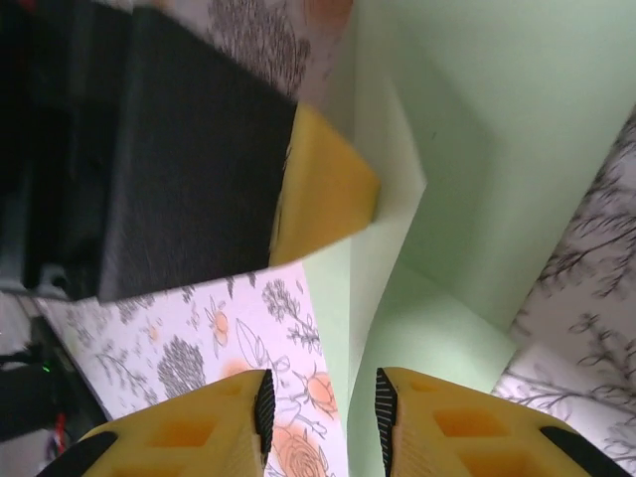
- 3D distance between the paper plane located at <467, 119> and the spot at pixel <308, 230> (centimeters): 6.4
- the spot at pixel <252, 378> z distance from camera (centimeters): 8.3
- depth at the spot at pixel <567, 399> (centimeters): 10.2
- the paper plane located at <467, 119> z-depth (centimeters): 11.6
